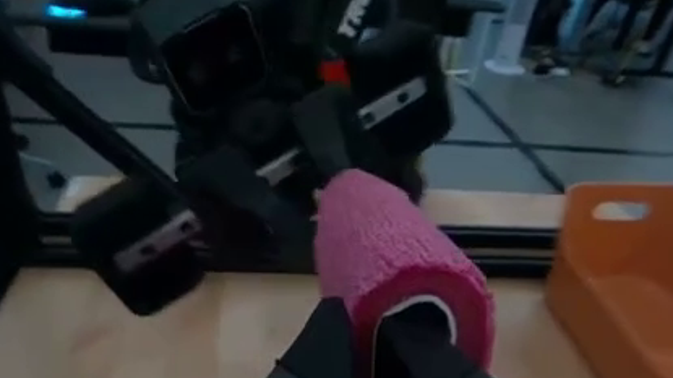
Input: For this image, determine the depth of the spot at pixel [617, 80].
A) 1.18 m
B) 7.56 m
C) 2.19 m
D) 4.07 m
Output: D
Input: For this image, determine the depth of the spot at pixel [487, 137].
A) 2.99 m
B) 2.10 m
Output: A
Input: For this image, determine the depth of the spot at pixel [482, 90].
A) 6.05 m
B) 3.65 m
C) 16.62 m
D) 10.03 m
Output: B
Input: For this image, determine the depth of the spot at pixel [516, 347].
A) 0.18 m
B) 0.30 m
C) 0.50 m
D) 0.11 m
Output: C
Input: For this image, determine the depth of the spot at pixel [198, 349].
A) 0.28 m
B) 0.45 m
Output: B
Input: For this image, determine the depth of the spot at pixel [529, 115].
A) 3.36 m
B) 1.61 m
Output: A
